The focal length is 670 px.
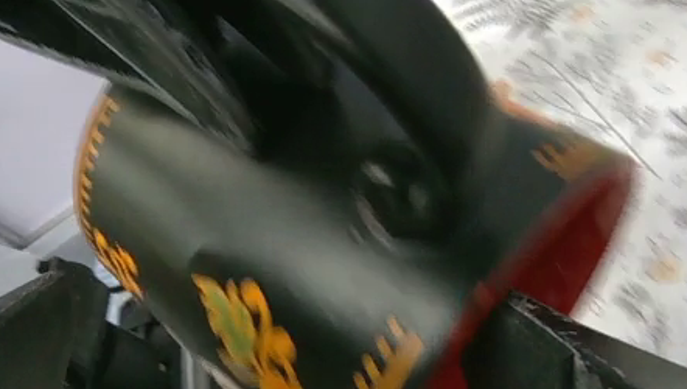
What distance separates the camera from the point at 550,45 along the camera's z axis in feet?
1.68

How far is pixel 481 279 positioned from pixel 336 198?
0.03 metres

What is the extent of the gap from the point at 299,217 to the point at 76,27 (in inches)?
2.72

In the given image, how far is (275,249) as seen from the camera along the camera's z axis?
0.447 feet

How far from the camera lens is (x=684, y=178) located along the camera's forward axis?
15.83 inches

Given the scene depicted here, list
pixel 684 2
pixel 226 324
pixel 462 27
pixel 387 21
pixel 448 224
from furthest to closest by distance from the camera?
pixel 462 27 → pixel 684 2 → pixel 226 324 → pixel 448 224 → pixel 387 21

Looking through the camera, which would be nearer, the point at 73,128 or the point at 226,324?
the point at 226,324

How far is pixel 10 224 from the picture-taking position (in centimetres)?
80.4

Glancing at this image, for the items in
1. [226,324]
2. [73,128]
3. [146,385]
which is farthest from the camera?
[73,128]

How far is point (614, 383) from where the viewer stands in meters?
0.09

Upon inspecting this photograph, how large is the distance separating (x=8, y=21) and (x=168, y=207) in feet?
0.19

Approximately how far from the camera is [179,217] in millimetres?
150

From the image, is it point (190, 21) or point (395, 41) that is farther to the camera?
point (190, 21)

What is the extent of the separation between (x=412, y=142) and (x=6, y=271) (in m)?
0.40

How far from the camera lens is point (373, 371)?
0.12 meters

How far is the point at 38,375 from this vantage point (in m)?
0.12

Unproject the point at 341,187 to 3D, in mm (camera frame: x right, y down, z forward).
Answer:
(-1, -1, 133)

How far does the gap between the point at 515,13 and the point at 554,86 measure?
0.09 m

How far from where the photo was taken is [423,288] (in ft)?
0.40

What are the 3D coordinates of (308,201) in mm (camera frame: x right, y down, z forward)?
(-7, 1, 135)

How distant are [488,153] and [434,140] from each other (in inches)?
0.66

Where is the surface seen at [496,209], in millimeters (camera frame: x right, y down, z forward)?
(27, 3, 123)

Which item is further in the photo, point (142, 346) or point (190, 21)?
point (142, 346)
